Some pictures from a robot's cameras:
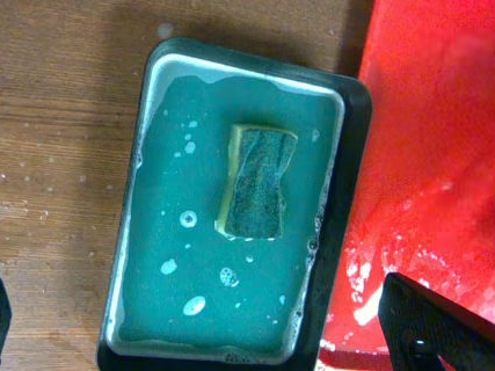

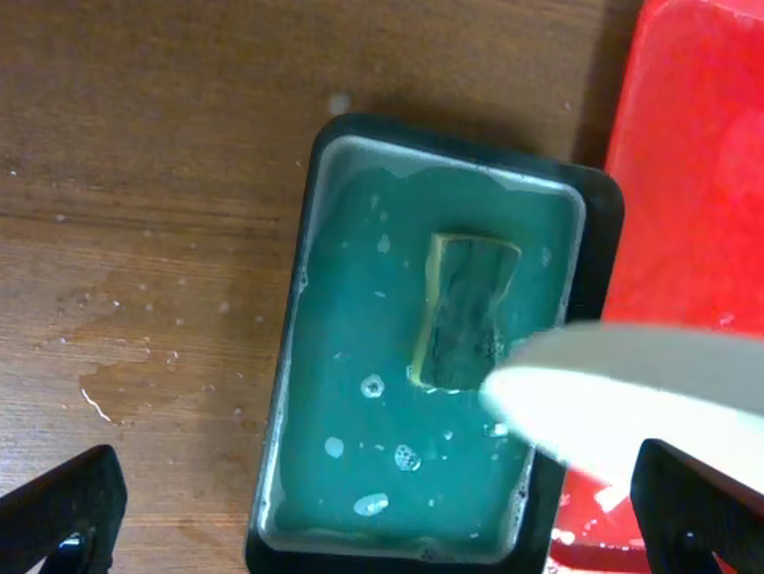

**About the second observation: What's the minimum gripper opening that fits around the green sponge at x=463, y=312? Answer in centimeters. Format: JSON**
{"answer_cm": 4.5}

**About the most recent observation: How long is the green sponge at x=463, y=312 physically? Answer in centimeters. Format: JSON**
{"answer_cm": 9.5}

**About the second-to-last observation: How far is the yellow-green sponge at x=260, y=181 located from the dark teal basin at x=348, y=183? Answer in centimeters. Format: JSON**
{"answer_cm": 8.1}

